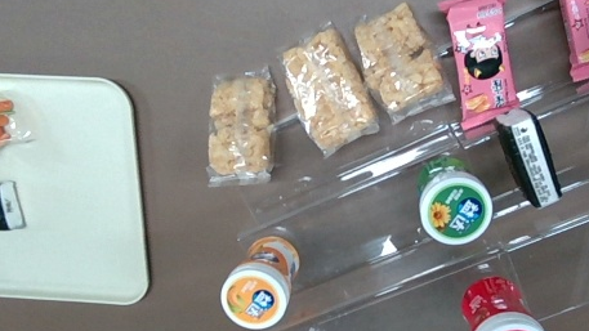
the small black packet at (522, 138) breadth (cm): 3.2
the small black packet at (522, 138) long side (cm): 8.4
depth of the small black packet at (522, 138) (cm): 38.9
